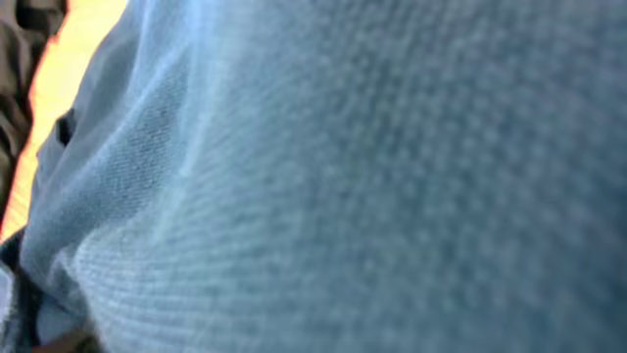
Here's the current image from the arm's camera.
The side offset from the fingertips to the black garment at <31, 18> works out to 29.6 centimetres to the left.
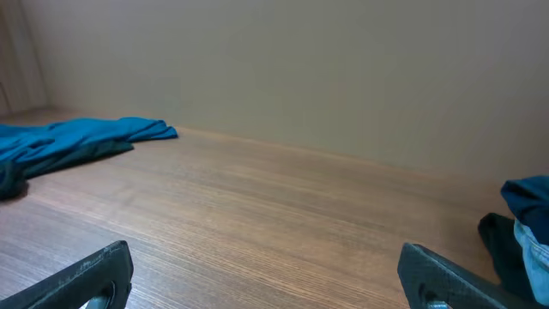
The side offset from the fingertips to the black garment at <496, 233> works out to 29.8 centimetres to the right.
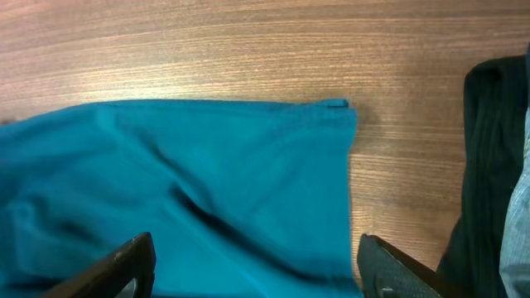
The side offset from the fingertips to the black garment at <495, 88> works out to 16.8 centimetres to the right.
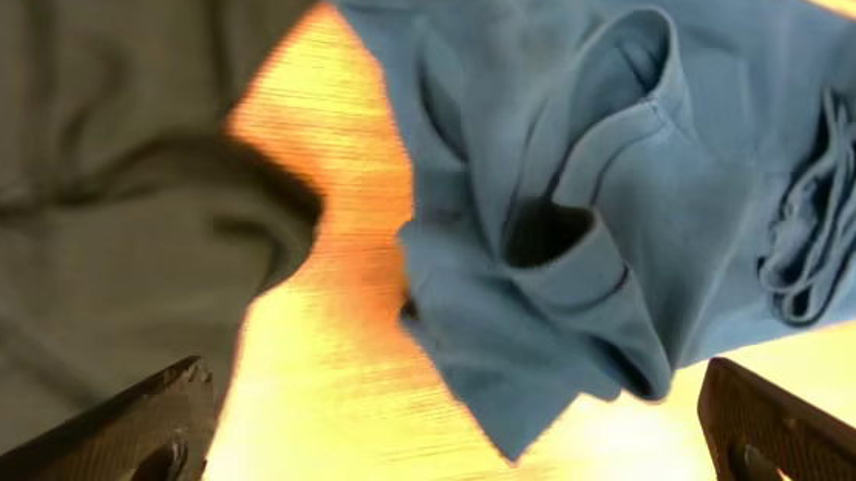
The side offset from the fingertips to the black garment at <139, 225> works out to 10.5 centimetres to the left.
